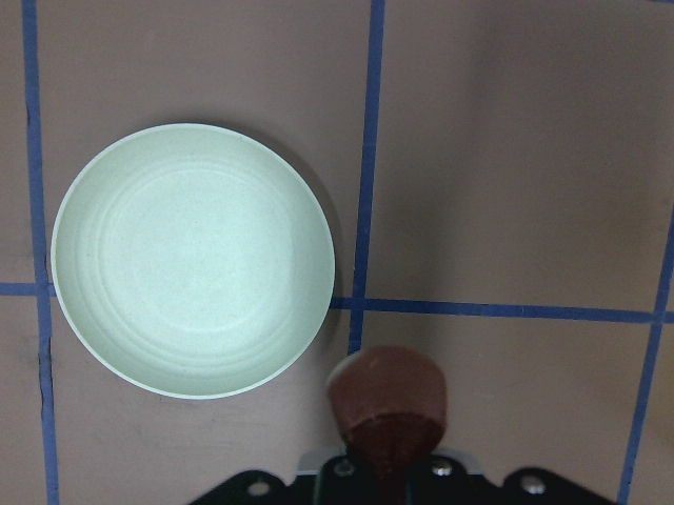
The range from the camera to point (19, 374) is 39 centimeters.
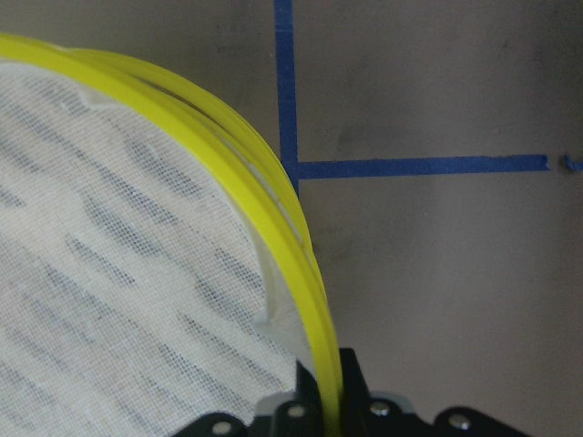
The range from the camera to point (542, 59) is 24 centimeters.
